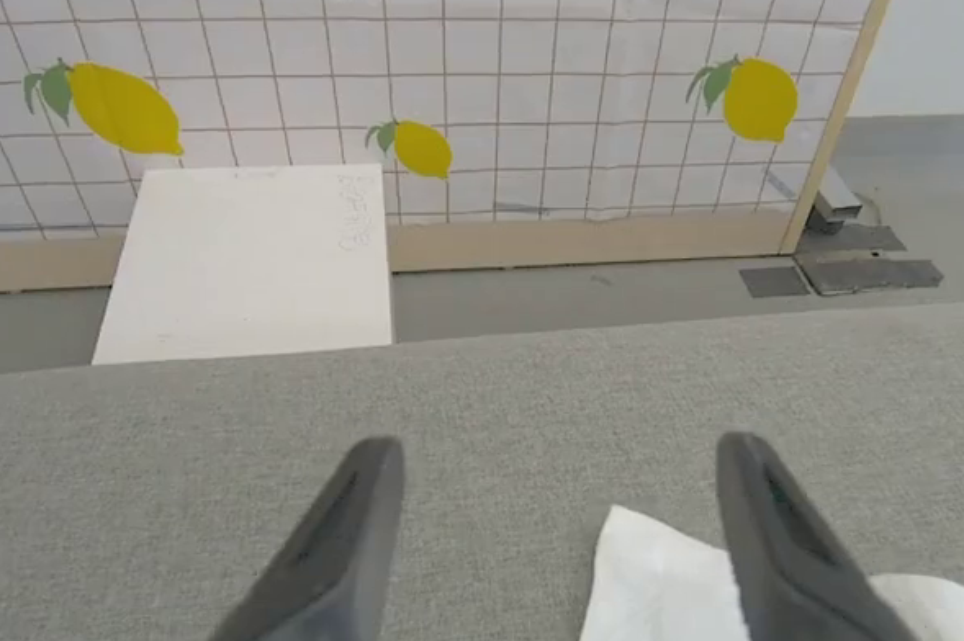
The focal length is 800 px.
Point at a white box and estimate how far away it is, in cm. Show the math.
Position in the image: (247, 262)
Edge pixels: (116, 267), (386, 253)
Apparent span = √((386 - 116)² + (267 - 253)²) = 270 px
True span ≈ 22.5 cm
Distance from the camera = focal length · true span / apparent span = 800 · 22.5 / 270 = 66.7 cm
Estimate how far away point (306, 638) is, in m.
0.077
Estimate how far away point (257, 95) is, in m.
0.704
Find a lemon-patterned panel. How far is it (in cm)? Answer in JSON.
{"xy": [223, 7], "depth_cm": 64.4}
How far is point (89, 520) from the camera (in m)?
0.254
